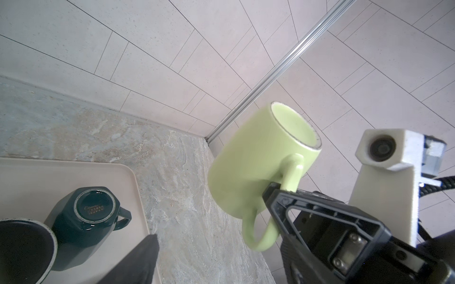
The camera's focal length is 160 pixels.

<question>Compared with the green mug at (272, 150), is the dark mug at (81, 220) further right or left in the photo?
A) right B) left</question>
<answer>B)</answer>
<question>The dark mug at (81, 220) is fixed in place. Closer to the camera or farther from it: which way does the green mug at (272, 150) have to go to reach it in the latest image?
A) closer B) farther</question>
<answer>B)</answer>
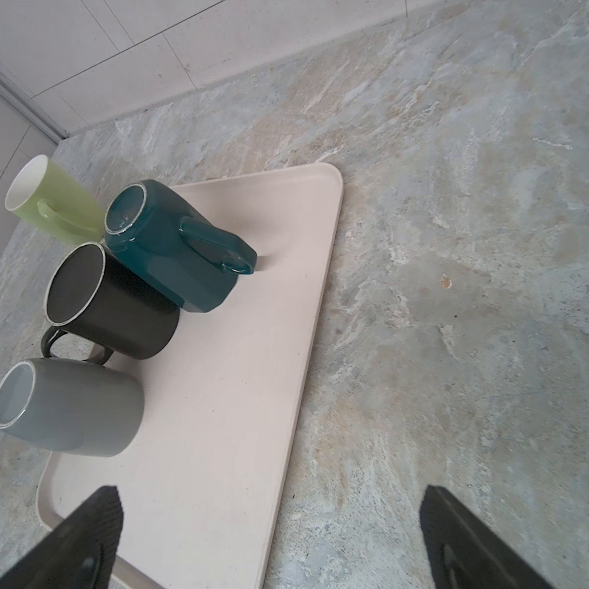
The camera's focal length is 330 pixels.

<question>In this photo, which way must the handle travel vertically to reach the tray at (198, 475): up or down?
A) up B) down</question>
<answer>B)</answer>
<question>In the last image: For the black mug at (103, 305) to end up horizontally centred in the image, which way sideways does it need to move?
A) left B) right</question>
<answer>B)</answer>
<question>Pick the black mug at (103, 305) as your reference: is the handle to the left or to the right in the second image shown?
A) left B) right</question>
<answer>B)</answer>
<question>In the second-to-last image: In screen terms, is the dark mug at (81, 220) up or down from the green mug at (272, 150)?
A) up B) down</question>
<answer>B)</answer>
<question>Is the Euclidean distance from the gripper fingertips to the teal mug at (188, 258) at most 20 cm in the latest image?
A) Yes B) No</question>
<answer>B)</answer>
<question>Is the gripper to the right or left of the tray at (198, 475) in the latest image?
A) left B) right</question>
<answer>B)</answer>
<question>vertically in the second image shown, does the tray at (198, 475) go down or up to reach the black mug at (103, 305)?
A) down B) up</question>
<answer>B)</answer>
